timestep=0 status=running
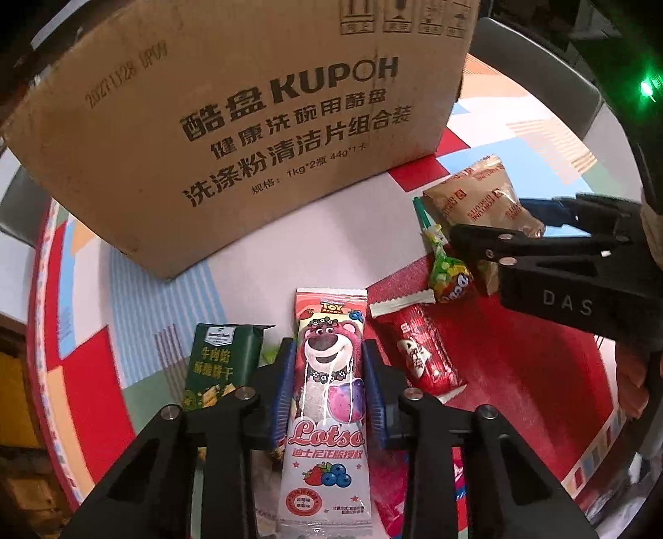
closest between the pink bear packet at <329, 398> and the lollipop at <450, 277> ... the pink bear packet
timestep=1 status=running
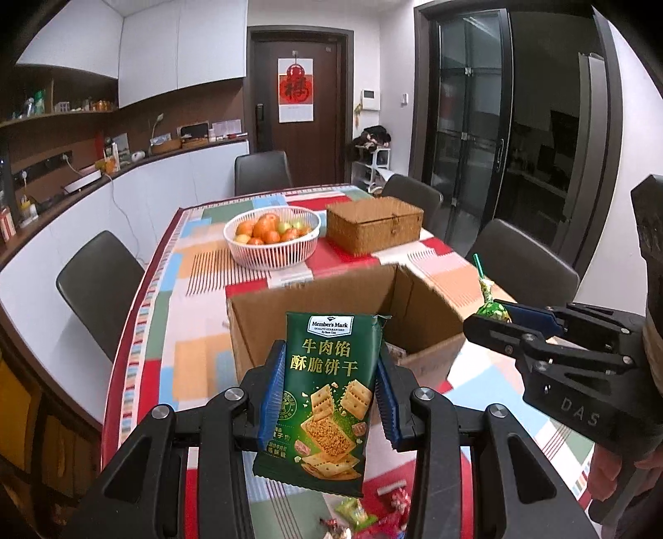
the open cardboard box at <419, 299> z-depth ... 32.0 cm
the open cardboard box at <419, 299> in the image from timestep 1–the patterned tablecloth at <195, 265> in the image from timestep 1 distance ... 56.2 cm
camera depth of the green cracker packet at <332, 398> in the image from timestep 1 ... 9.7 cm
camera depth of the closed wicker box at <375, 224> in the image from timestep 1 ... 61.7 cm
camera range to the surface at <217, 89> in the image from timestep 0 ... 6.7 cm
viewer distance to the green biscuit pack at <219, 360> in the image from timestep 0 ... 11.4 cm
